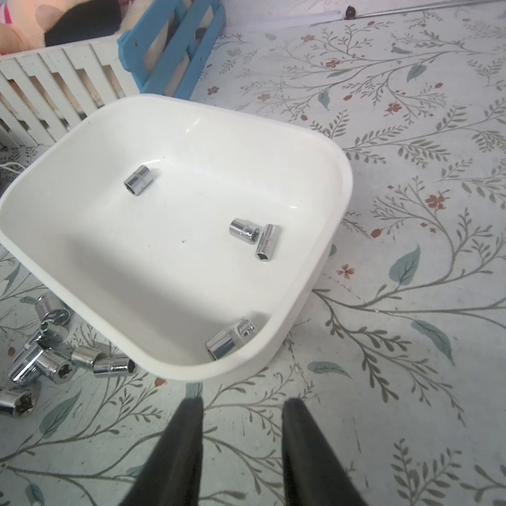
<question>Teleop check: in the wrist view, should I jog up or down to line up with the white storage box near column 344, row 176, and how far?</question>
<answer>1.7 inches up</answer>
<question>With respect to the gripper, is the white storage box located on the left or on the right?</question>
<answer>right</answer>
<question>Report the distance the white storage box lies ahead of the fingertips along the gripper's heading.</question>
<answer>roughly 4.2 inches</answer>
